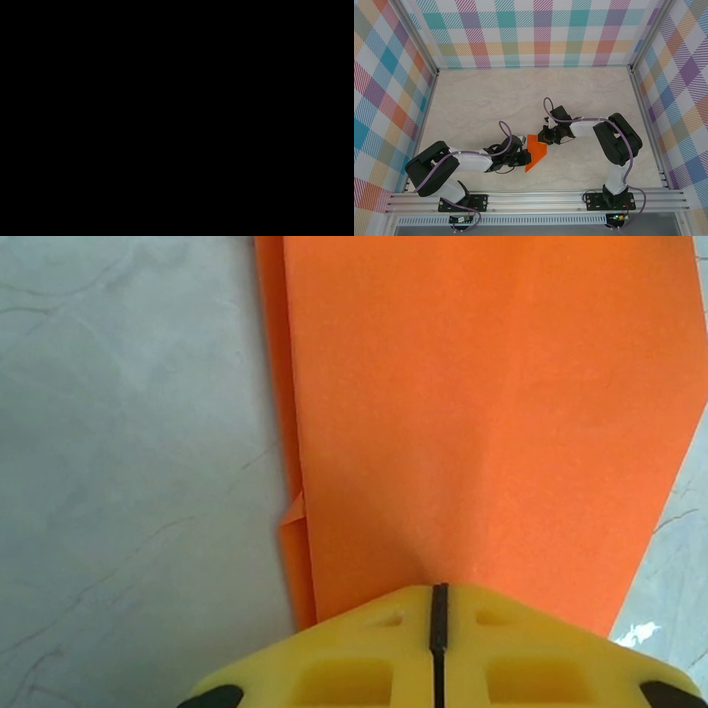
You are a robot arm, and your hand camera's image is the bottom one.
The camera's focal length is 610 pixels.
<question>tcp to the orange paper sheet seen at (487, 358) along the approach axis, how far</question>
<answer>About 2.2 cm.</answer>
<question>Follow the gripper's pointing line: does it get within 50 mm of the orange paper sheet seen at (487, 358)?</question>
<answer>Yes</answer>
